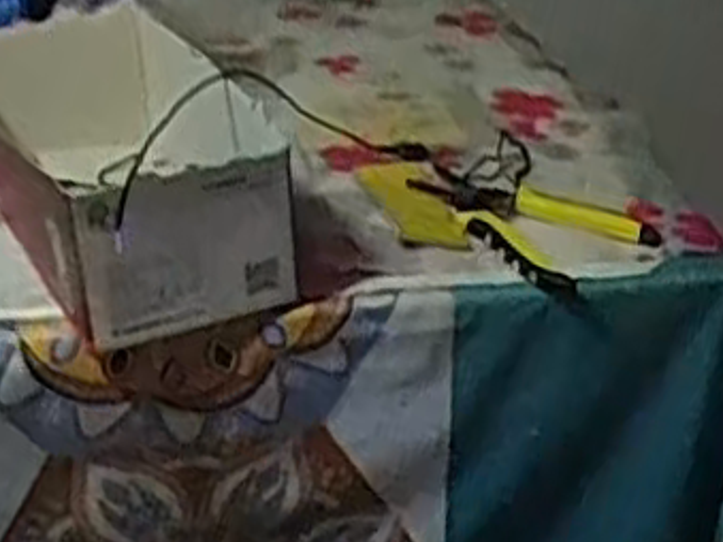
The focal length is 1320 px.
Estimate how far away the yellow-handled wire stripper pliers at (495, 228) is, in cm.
86.0
